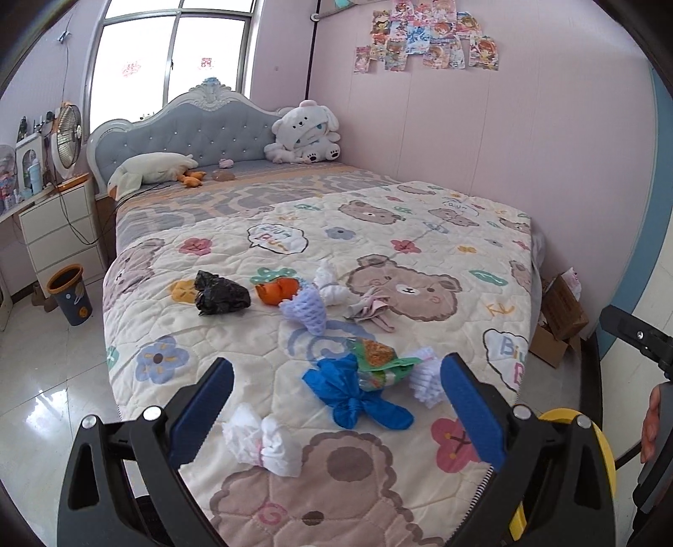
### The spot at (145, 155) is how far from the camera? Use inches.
around 47.4 in

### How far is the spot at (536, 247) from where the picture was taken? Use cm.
around 89.0 cm

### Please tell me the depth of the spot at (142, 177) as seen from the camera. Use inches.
around 46.5 in

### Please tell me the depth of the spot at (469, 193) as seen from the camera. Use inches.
around 59.2 in

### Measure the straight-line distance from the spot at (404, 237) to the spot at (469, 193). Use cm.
around 116.1 cm

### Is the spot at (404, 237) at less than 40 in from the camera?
yes

